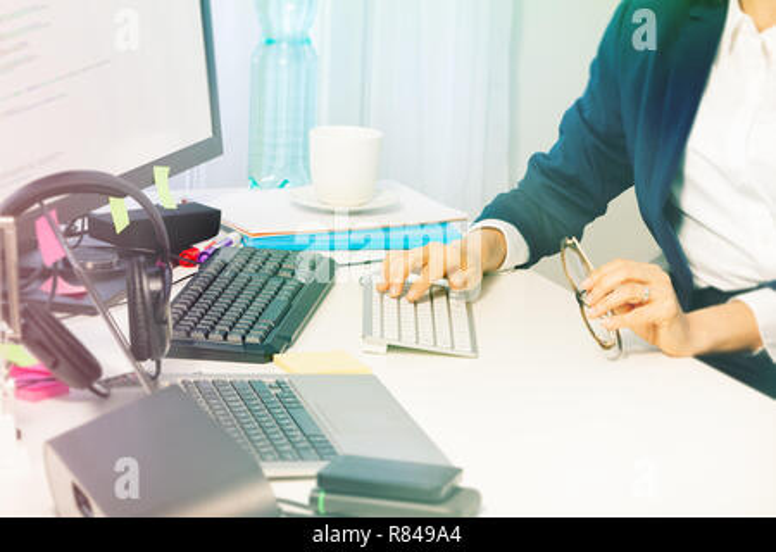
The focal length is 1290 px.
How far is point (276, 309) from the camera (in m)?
1.527
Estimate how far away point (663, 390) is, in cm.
143.5
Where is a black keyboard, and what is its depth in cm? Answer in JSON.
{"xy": [249, 304], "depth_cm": 153.9}
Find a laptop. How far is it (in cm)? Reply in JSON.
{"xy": [309, 420], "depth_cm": 128.8}
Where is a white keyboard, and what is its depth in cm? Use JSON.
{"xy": [419, 321], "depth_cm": 154.8}
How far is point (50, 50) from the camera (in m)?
1.471
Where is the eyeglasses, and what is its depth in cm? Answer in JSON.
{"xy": [575, 280], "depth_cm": 159.8}
